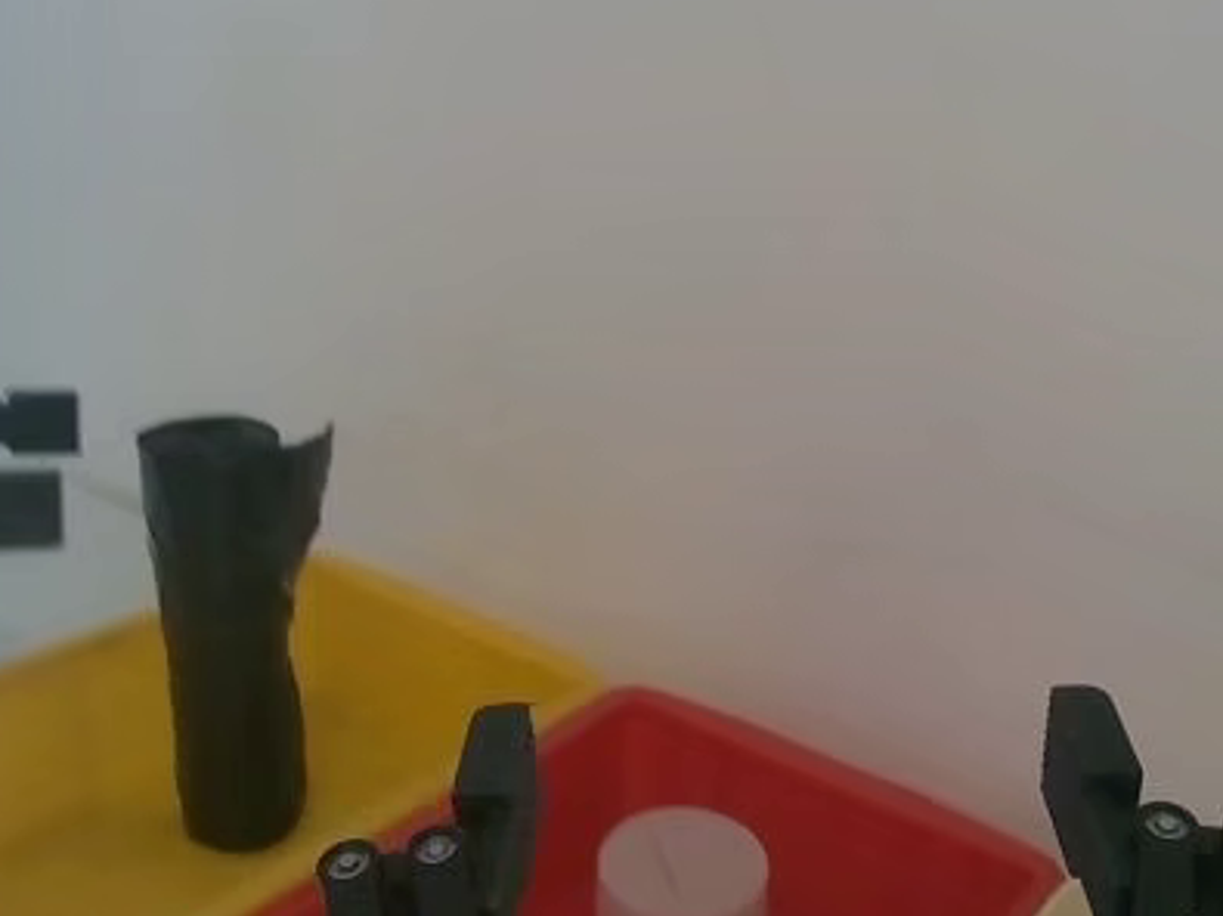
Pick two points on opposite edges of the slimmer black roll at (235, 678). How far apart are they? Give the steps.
True size ≈ 16.2 cm
Endpoints: (235, 419), (235, 849)
Size in pixels = 849 − 419 = 430 px
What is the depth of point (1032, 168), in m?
0.404
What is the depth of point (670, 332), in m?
0.496
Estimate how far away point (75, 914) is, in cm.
42.2
